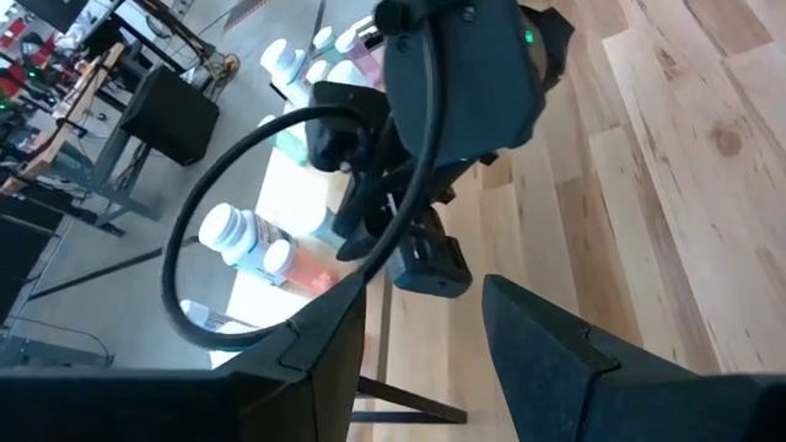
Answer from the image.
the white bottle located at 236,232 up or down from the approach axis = down
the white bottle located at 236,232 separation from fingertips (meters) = 0.264
